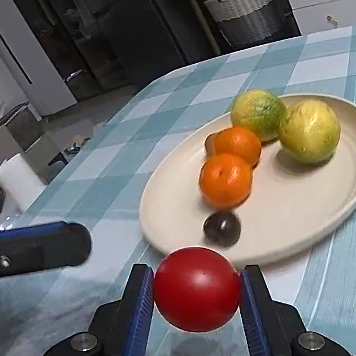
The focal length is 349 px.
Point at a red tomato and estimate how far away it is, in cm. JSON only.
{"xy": [197, 288], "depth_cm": 11.1}
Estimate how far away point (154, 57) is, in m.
2.088
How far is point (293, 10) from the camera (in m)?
1.505
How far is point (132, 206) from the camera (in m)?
0.350
